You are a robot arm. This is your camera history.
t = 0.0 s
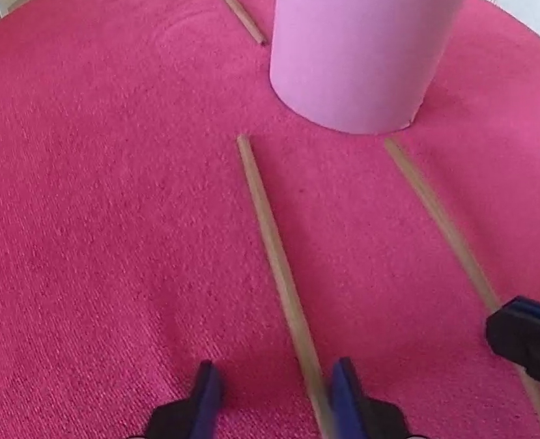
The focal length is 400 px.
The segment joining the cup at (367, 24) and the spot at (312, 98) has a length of 4.7 cm.
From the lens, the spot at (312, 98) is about 17.6 cm away.
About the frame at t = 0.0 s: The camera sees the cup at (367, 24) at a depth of 13.7 cm.
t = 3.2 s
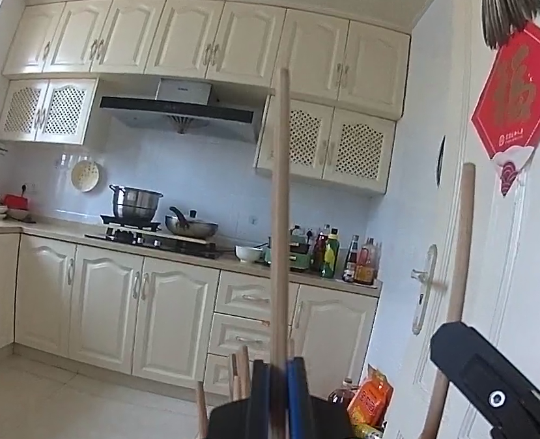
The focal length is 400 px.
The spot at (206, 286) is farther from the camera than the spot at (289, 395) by 185.7 cm.
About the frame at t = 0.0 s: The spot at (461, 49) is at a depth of 24.1 cm.
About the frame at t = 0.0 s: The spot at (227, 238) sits 14.9 cm from the camera.
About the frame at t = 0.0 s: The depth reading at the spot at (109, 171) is 16.2 cm.
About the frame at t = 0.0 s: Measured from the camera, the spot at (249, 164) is 16.5 cm away.
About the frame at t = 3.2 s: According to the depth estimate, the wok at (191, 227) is 215.6 cm from the camera.
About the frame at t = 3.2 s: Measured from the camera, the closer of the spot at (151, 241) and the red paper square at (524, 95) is the red paper square at (524, 95).
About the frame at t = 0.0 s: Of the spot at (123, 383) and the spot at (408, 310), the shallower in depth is the spot at (123, 383).
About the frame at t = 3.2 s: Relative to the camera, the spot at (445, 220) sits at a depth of 97.4 cm.
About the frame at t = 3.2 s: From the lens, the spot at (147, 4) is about 213.7 cm away.
